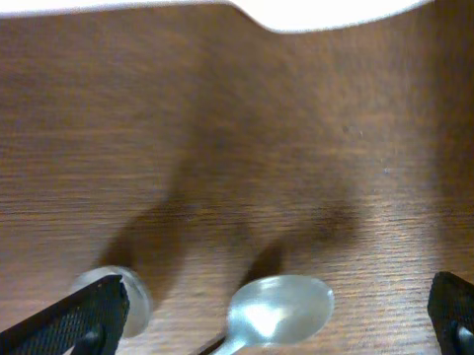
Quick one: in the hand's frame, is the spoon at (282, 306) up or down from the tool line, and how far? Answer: 1.3 centimeters down
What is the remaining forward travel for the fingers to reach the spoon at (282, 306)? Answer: About 0.6 centimeters
